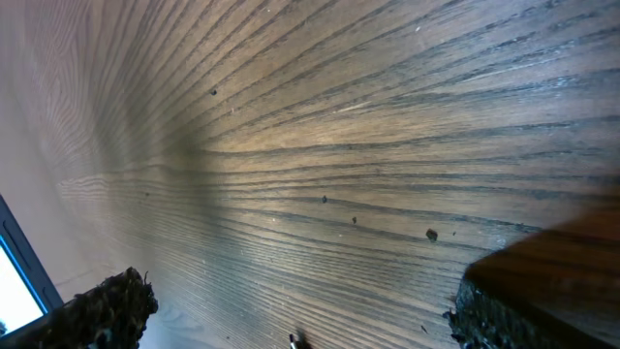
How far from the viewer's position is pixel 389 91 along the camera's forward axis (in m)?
0.094

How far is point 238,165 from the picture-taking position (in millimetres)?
161

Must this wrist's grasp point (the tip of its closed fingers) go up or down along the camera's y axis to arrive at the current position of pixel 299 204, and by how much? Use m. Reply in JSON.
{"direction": "up", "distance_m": 0.021}

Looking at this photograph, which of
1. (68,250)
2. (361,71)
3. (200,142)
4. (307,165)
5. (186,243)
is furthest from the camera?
(68,250)

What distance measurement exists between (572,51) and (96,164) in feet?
1.414

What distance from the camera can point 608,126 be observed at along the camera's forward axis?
0.210 ft

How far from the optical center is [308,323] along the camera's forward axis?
16.6 centimetres

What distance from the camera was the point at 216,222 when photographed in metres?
0.201

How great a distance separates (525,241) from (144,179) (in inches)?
10.72

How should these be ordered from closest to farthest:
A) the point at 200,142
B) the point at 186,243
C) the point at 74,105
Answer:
the point at 200,142
the point at 186,243
the point at 74,105

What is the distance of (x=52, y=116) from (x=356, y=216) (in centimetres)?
53.2

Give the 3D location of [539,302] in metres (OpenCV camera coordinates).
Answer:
(0.063, 0.035, 0.084)

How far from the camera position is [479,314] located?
0.084 meters

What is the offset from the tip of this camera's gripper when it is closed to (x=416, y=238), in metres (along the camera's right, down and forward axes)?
(0.036, -0.013, 0.010)

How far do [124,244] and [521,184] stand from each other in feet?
1.492

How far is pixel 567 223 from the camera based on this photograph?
2.92 inches

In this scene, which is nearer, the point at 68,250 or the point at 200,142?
the point at 200,142

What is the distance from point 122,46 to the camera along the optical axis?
210 millimetres

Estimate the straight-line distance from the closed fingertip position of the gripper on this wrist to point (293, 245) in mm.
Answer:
58

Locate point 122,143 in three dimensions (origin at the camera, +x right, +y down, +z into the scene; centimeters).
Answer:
(-16.5, -2.6, 27.8)

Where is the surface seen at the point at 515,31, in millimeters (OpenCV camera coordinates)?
(46, -31, 69)

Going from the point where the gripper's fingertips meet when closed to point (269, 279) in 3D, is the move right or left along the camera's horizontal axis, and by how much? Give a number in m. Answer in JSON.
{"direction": "left", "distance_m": 0.021}

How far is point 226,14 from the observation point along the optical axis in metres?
0.130

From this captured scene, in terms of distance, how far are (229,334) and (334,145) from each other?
0.692ft

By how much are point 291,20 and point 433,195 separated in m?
0.076

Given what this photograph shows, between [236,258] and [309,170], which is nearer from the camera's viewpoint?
[309,170]
